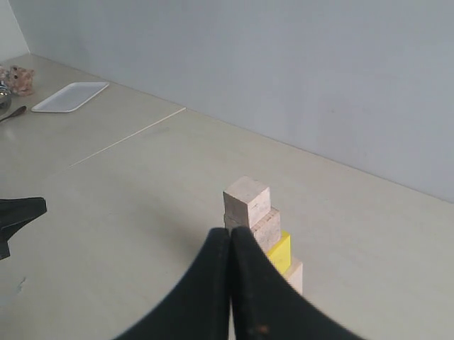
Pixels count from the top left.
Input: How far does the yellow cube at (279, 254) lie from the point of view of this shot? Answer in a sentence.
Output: The z-distance from the camera to the yellow cube at (279, 254) is 44.5 centimetres.
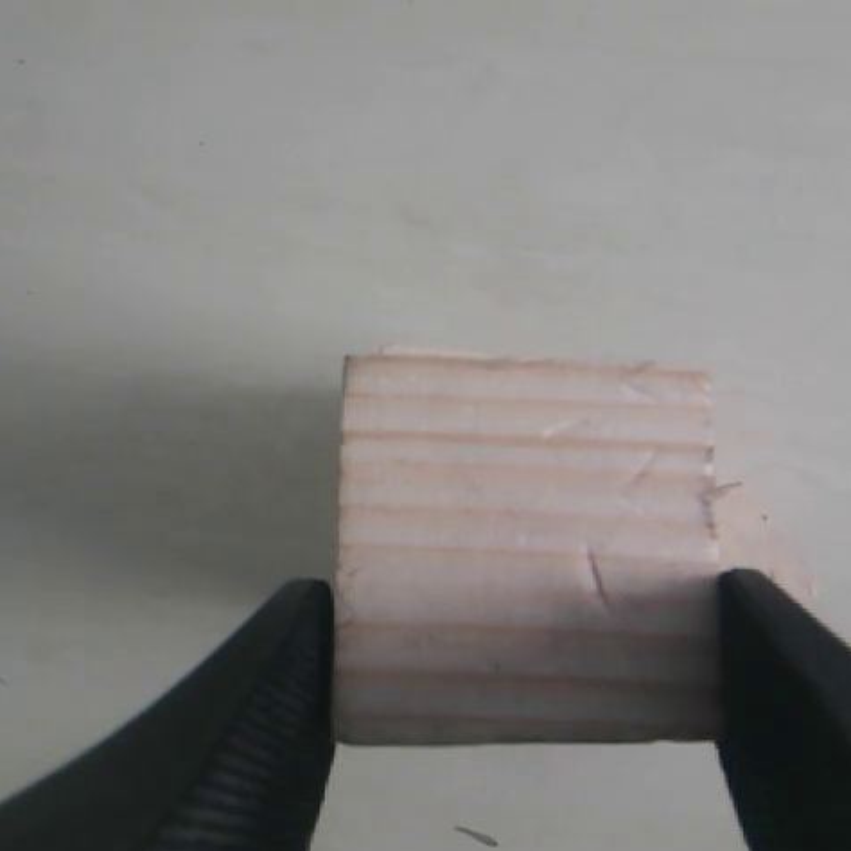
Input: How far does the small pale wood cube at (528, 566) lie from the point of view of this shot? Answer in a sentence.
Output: The z-distance from the camera to the small pale wood cube at (528, 566) is 10.8 centimetres.
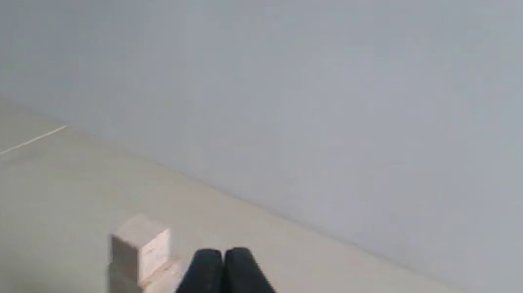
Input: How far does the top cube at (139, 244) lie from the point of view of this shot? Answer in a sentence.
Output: The z-distance from the camera to the top cube at (139, 244) is 43.4 centimetres.
